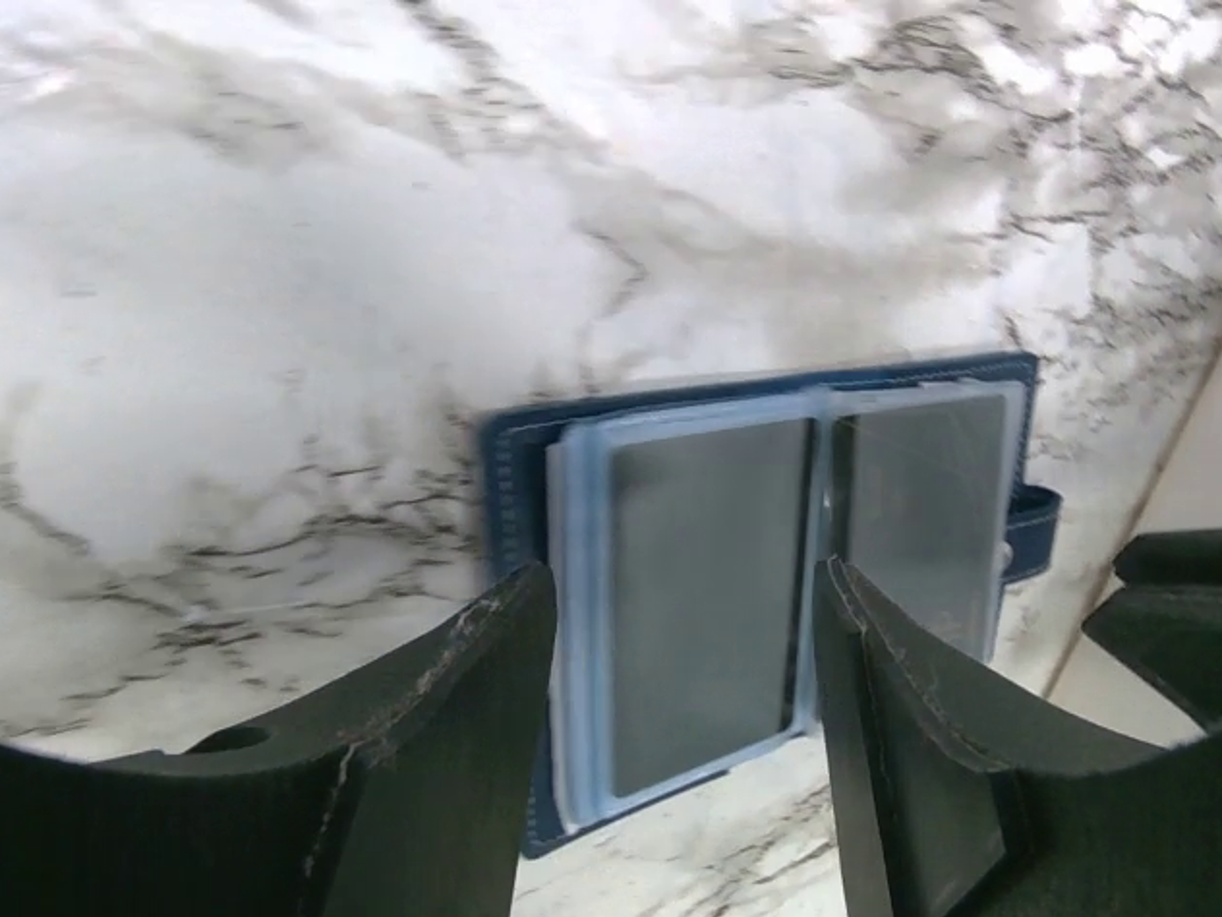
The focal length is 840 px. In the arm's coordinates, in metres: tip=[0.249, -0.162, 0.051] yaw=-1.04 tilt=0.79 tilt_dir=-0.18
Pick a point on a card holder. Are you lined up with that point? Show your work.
Card holder: pixel (553, 445)
Spot straight below the gripper: (617, 532)
Gap right in the image ≈ -0.011 m
Gap up in the image ≈ 0.019 m
Image right, in the arm's axes = (cos(yaw), sin(yaw)) = (cos(-1.04), sin(-1.04)) = (0.506, -0.862)
Image up, in the arm's axes = (-sin(yaw), cos(yaw)) = (0.862, 0.506)
Move = gap right * image right + gap up * image up = -0.011 * (0.506, -0.862) + 0.019 * (0.862, 0.506) = (0.011, 0.019) m
New position = tip + move = (0.249, -0.162) + (0.011, 0.019) = (0.260, -0.143) m
Distance to move = sqrt(0.011^2 + 0.019^2) = 0.022 m
Lined up (within 0.02 m)? 0.022 >= 0.02, so no
